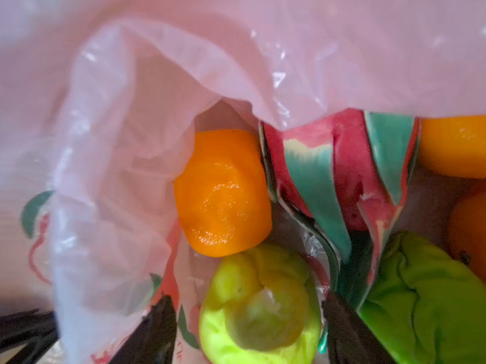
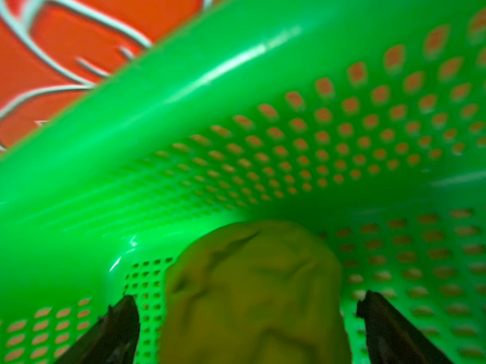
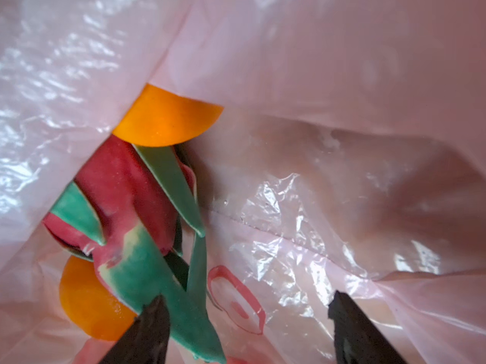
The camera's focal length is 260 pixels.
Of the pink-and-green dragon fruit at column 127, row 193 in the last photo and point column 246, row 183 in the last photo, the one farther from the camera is point column 246, row 183 in the last photo.
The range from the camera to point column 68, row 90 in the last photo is 72 mm.
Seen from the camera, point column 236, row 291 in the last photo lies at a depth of 172 mm.
